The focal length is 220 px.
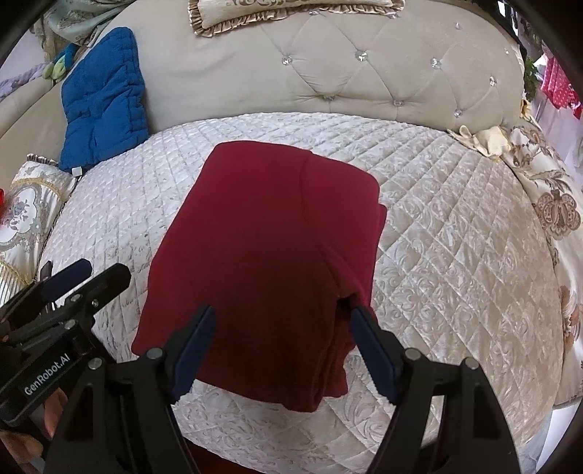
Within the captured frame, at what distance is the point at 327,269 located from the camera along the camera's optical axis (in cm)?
14.5

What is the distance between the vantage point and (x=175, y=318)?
6.20 inches

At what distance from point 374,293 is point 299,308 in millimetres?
99

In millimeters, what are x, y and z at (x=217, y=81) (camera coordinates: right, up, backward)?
(-162, 422, -428)

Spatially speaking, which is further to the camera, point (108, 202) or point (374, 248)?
point (108, 202)

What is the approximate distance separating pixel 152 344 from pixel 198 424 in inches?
3.64

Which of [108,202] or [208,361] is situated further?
[108,202]

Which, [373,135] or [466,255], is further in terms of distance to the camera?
[373,135]

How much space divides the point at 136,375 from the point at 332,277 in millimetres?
120

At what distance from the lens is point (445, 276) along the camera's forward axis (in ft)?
0.630

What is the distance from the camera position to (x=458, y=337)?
15.4cm

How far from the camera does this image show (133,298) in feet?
0.763

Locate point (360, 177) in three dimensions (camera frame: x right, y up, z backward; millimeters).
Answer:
(79, 71, -206)

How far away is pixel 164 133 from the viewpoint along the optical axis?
52.3 cm

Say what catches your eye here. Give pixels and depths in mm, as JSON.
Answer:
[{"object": "quilted bed", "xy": [456, 237], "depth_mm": 213}]

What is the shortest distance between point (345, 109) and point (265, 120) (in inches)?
7.25

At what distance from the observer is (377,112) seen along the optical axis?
39.9 cm

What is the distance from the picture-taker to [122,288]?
0.124 meters
